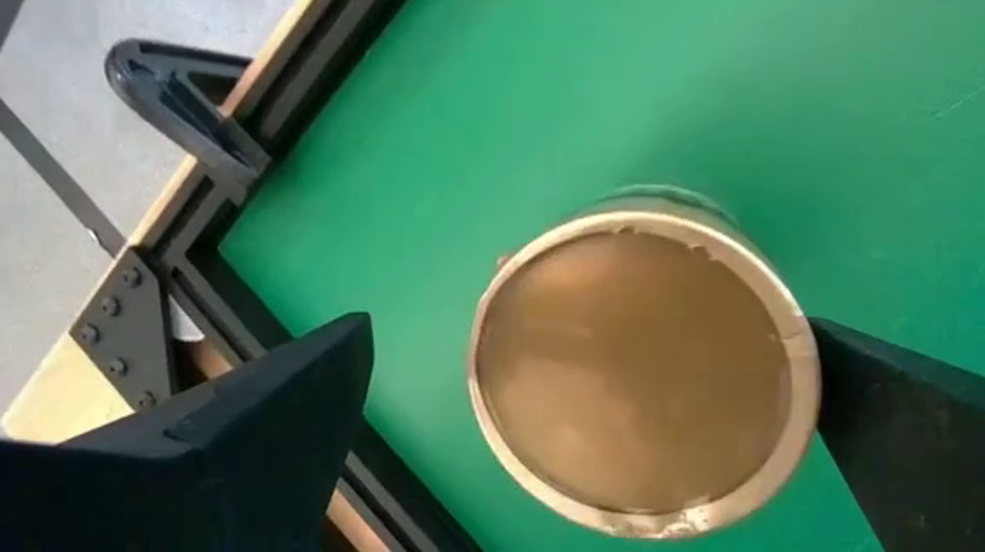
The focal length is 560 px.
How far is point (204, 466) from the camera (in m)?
0.06
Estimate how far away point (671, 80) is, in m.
0.19
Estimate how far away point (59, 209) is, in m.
1.46
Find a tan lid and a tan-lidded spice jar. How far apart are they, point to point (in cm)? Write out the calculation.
Tan lid: pixel (801, 344), depth ≈ 8.6 cm
Tan-lidded spice jar: pixel (645, 382), depth ≈ 9.3 cm
Offset across the image ≈ 2.4 cm
Depth offset = 9.3 − 8.6 = 0.7 cm
Total distance = √(offset across the image² + depth offset²) = √(2.4² + 0.7²) = 2.5 cm
